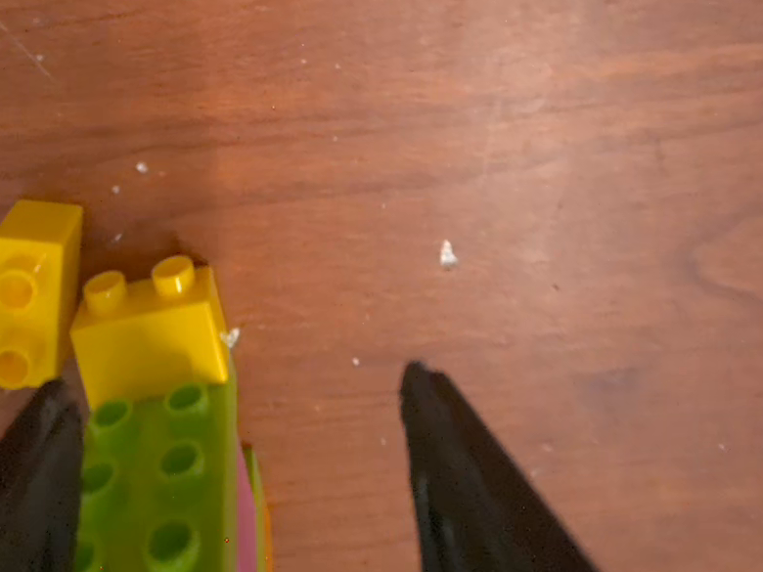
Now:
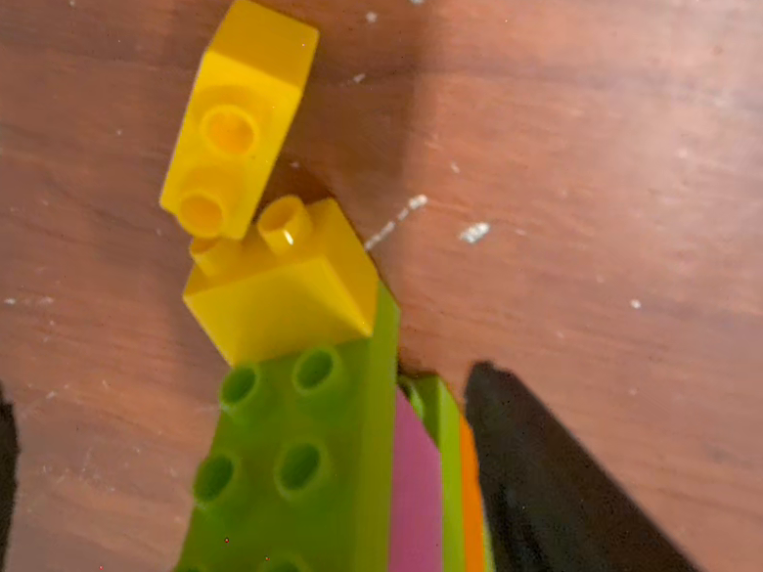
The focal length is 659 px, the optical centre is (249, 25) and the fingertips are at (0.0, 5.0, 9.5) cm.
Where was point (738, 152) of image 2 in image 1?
[373, 223]
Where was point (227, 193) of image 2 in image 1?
[28, 344]
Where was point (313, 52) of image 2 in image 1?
[79, 222]
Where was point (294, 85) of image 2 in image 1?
[58, 244]
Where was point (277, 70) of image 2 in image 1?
[45, 237]
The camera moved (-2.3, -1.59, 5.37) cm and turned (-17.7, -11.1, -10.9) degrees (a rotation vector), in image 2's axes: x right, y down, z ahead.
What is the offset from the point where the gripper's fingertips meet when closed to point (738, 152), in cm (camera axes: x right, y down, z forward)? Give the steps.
In image 1: (373, 223)
Lens distortion: small
Without the rotation = (373, 223) rotated by (17.7, 11.1, 10.9) degrees = (481, 51)
Shift in x = 481 - 738 = -257 px
Pixels from centre = 481 - 249 = 232 px
Depth = (focal length * move right - pixels from centre * move ahead) / shift = (659 * (-2.3) - 232 * 5.37) / (-257) = (-1515.7 - 1245.84) / (-257) = -2761.54 / (-257) = 10.7 cm
Right of the camera ~ 7.9 cm
Down from the camera ~ 1.9 cm
Offset = (right, down, depth) - fingertips = (7.9, 1.9, 10.7) - (0.0, 5.0, 9.5) = (7.9, -3.1, 1.2) cm
Between the fingers? no
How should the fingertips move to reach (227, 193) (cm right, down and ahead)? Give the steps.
In image 1: (28, 344)
Lens distortion: small, but non-square pixels can throw off triangulation
Depth by eye ~ 11.2 cm
Right of the camera ~ -0.4 cm
Down from the camera ~ 2.7 cm
Offset = (right, down, depth) - fingertips = (-0.4, 2.7, 11.2) - (0.0, 5.0, 9.5) = (-0.4, -2.3, 1.7) cm
Between the fingers? no
